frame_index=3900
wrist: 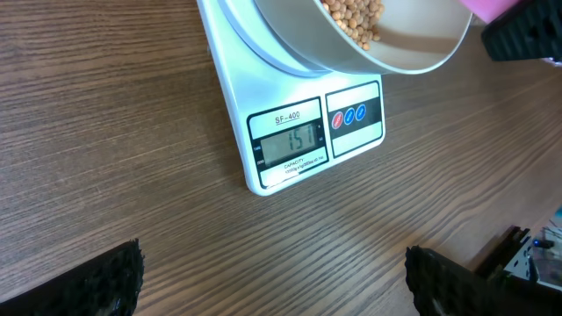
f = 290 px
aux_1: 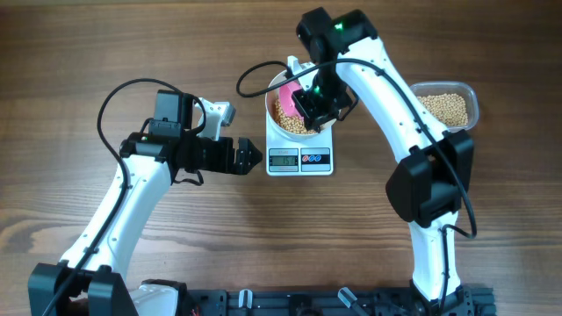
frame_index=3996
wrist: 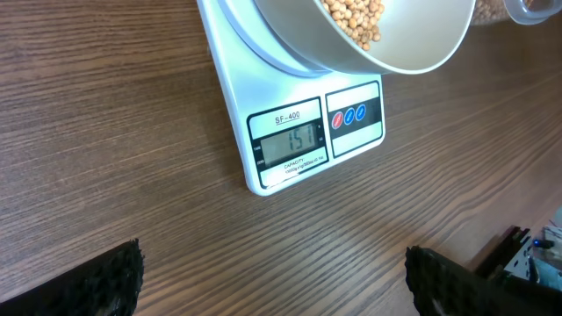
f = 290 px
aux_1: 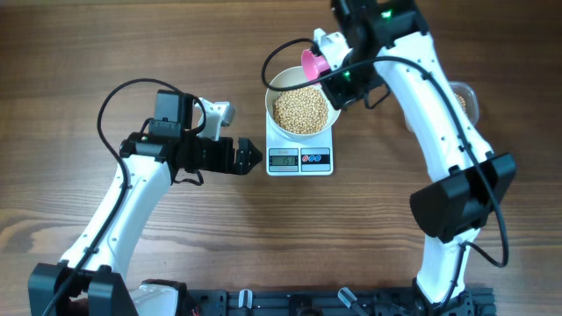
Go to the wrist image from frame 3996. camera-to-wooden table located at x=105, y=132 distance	16.8 cm
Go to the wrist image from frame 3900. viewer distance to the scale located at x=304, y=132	22.0 cm
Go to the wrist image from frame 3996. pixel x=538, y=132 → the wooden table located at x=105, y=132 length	69.3 cm
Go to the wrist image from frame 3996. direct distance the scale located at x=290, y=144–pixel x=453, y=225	29.8 cm
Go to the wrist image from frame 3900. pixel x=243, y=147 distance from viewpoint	19.4 cm
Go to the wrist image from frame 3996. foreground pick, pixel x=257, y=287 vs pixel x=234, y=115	Pixel x=234, y=115
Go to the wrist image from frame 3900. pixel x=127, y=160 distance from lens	17.5 cm
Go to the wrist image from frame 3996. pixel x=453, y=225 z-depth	38.1 cm
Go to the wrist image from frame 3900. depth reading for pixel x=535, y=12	11.5 cm
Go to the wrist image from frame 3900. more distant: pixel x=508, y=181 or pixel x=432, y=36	Pixel x=508, y=181
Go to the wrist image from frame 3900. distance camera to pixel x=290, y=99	20.8 cm
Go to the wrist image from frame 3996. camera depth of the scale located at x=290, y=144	21.4 cm
